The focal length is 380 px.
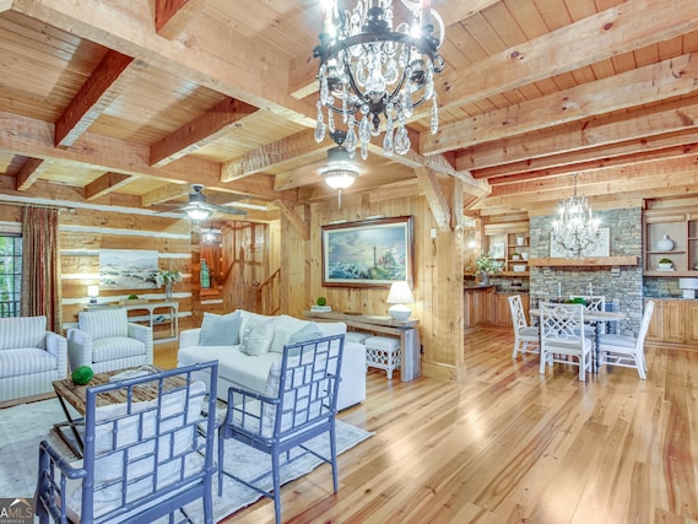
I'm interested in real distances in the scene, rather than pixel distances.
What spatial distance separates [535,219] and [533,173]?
2.78 meters

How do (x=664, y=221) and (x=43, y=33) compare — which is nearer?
(x=43, y=33)

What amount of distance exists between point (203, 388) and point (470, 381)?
385 cm

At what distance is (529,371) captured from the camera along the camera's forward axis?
5113 mm

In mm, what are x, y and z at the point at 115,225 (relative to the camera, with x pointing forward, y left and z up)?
(6669, 4069, 642)

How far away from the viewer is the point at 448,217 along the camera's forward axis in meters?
4.61

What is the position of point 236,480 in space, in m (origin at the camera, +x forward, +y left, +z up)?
(2.35, 0.69, -1.34)

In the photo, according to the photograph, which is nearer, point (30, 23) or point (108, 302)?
point (30, 23)

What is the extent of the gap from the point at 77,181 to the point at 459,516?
6.40 m

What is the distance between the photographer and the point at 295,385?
2177 millimetres

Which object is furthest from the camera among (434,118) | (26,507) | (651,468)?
(651,468)

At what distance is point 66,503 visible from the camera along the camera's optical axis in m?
1.51

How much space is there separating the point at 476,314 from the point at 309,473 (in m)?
6.91

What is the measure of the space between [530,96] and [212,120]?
2.47 metres

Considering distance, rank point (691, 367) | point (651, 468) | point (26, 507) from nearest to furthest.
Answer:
point (26, 507)
point (651, 468)
point (691, 367)

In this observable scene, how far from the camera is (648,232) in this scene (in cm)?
720

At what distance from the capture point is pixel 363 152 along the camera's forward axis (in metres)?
2.43

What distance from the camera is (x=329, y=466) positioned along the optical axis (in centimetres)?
270

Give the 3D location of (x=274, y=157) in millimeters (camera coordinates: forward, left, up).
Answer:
(3891, 762, 1061)

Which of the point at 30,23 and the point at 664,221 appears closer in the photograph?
the point at 30,23

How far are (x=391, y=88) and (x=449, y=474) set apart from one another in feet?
8.45

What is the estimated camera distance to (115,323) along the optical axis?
5.02m

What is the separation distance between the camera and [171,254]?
24.1ft
